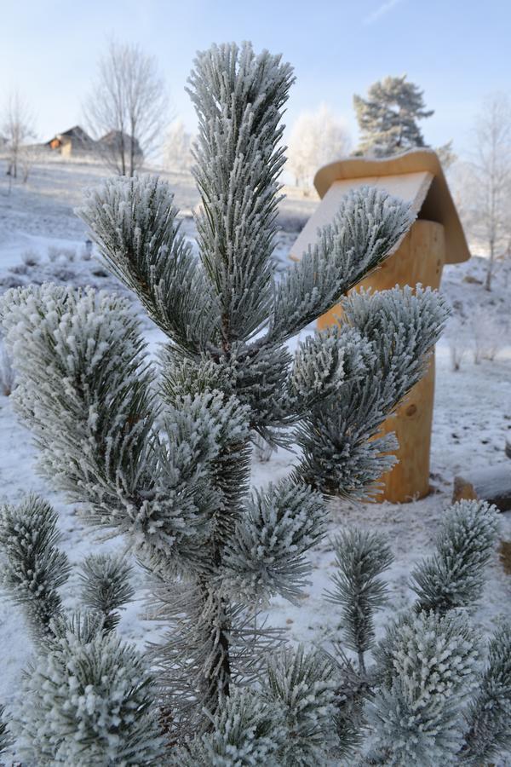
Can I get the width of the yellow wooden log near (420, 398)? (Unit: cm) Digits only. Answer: 53.3
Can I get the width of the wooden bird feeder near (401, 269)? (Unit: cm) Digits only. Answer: 76.4
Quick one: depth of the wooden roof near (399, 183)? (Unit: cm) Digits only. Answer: 227.2
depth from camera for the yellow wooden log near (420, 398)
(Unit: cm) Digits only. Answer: 247.9
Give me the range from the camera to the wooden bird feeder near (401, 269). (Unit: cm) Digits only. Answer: 236.6
